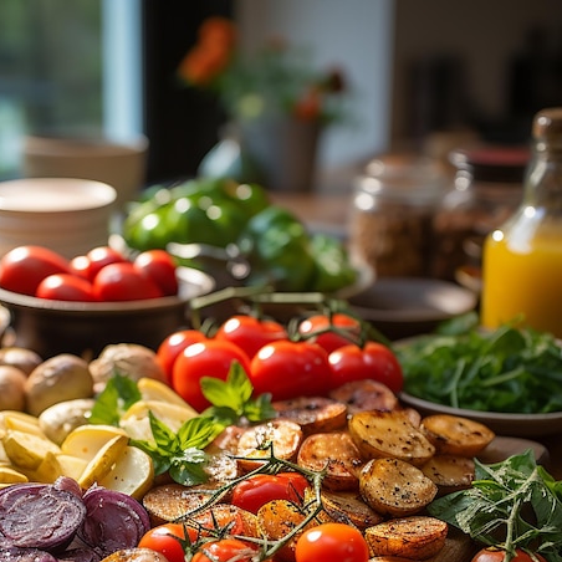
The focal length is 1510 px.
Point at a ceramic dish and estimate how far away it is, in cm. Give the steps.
Pixel: (410, 304)
Edges: (352, 307), (476, 300)
Apparent size = sqrt((476 - 352)**2 + (307 - 300)**2) = 124 px
Real size ~ 11.4 cm
Depth = focal length * real size / apparent size = 1510 * 11.4 / 124 = 138.8 cm
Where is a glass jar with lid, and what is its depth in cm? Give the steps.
Pixel: (475, 204)
Edges: (439, 277), (505, 147)
Apparent size = sqrt((505 - 439)**2 + (277 - 147)**2) = 146 px
Real size ~ 13.8 cm
Depth = focal length * real size / apparent size = 1510 * 13.8 / 146 = 142.7 cm
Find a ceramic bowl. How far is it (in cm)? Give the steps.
Pixel: (101, 317)
Edges: (14, 330), (213, 287)
Apparent size = sqrt((213 - 14)**2 + (330 - 287)**2) = 204 px
Real size ~ 15.4 cm
Depth = focal length * real size / apparent size = 1510 * 15.4 / 204 = 114.0 cm
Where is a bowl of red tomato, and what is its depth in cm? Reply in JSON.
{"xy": [95, 297], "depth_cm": 116.0}
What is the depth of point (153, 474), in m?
0.965
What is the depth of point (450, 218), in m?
1.448
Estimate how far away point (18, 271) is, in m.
1.172
